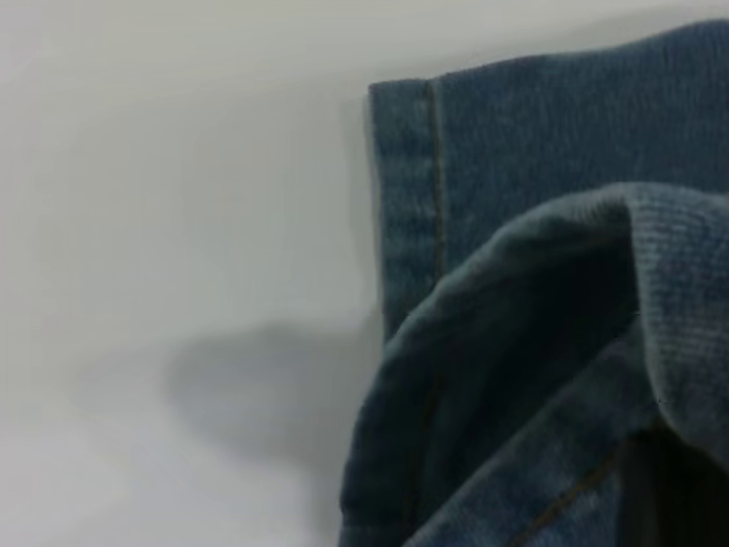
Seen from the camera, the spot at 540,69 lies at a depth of 25 centimetres.
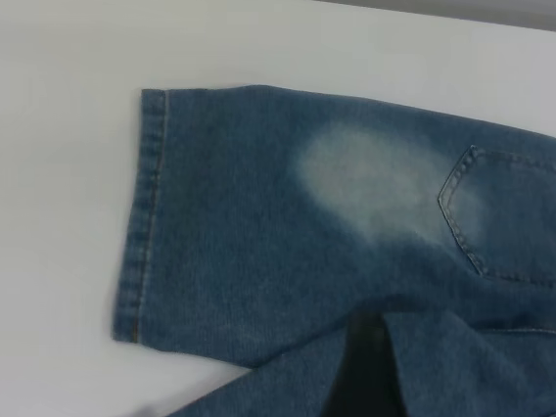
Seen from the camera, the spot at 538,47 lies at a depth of 60 centimetres.
